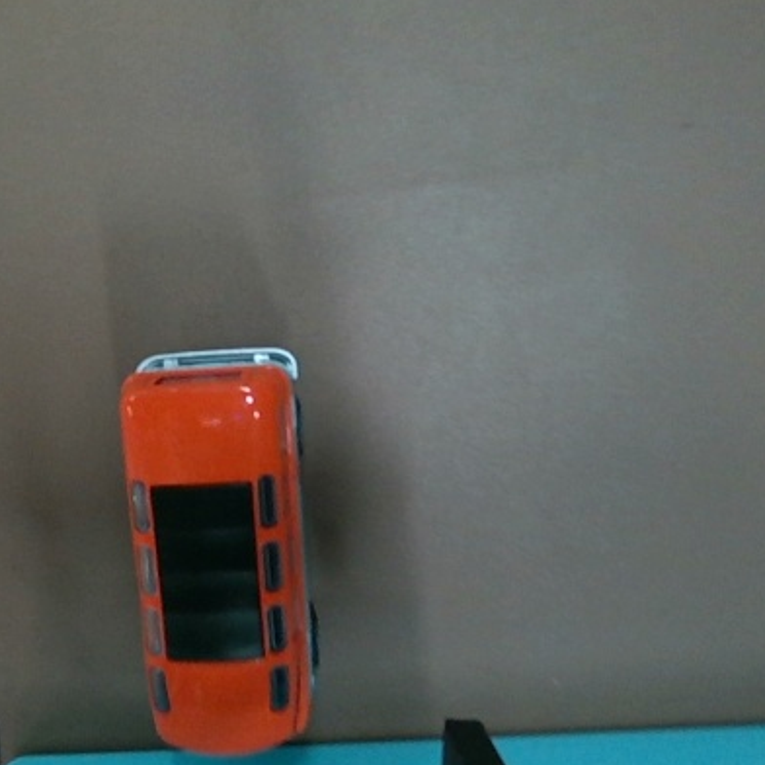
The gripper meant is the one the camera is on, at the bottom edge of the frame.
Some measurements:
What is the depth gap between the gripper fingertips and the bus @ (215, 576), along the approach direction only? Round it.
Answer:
4 cm
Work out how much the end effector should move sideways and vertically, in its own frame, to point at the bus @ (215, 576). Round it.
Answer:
left by 1 cm and up by 3 cm
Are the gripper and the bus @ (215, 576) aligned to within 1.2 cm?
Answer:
nope
